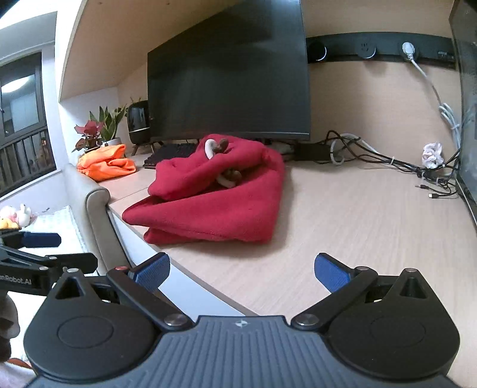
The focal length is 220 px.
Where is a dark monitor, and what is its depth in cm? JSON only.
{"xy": [234, 74], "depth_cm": 53.0}
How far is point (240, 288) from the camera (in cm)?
23.6
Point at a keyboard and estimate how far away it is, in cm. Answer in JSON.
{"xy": [182, 150], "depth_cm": 74.2}
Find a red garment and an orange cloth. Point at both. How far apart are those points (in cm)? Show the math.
Red garment: at (187, 206), depth ≈ 29.8 cm
Orange cloth: at (103, 163), depth ≈ 69.0 cm
Gap across the image ≈ 46.9 cm
Depth gap = 69.0 - 29.8 = 39.2 cm
Straight-line distance = √(gap across the image² + depth gap²) = √(46.9² + 39.2²) = 61.1 cm
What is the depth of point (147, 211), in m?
0.301
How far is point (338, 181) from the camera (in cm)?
47.1
